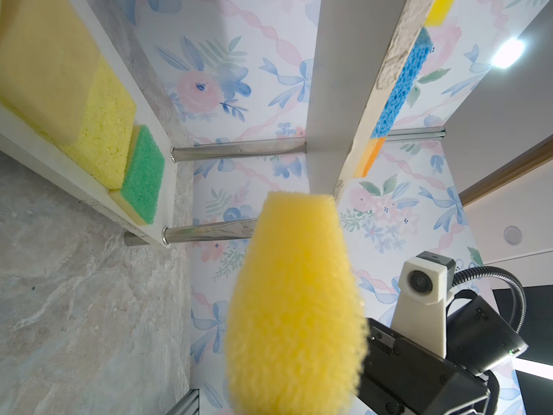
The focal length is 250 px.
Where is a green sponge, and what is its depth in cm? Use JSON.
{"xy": [136, 197], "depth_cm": 31.5}
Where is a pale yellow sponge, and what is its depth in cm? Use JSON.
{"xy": [309, 362], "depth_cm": 6.2}
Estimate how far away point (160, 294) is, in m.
0.532
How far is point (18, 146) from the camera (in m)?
0.189
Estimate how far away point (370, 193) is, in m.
0.897
